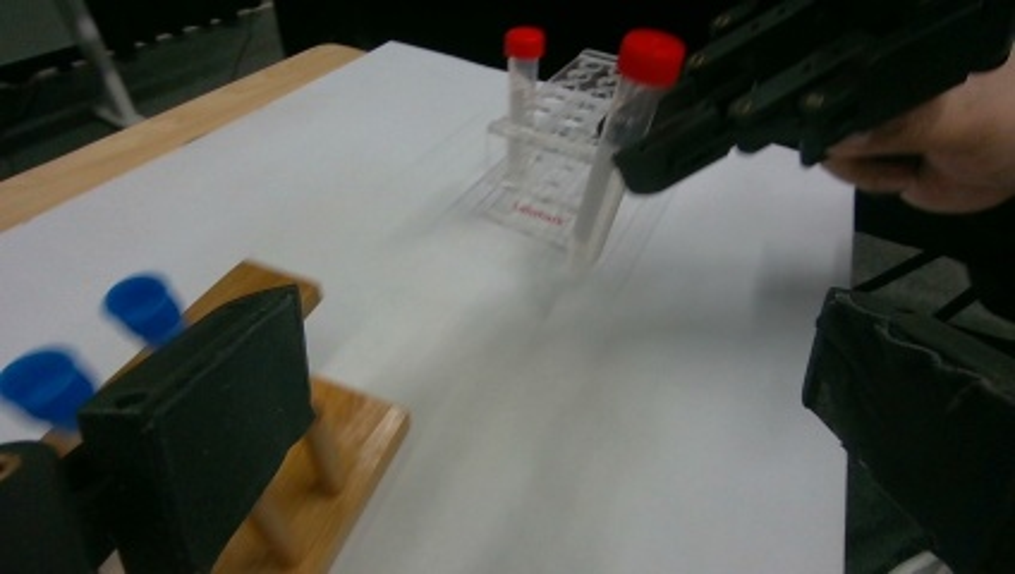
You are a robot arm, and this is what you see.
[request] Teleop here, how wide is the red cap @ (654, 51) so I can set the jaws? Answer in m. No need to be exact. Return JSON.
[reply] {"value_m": 0.02}
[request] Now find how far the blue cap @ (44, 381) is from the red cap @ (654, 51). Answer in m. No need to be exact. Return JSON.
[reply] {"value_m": 0.19}
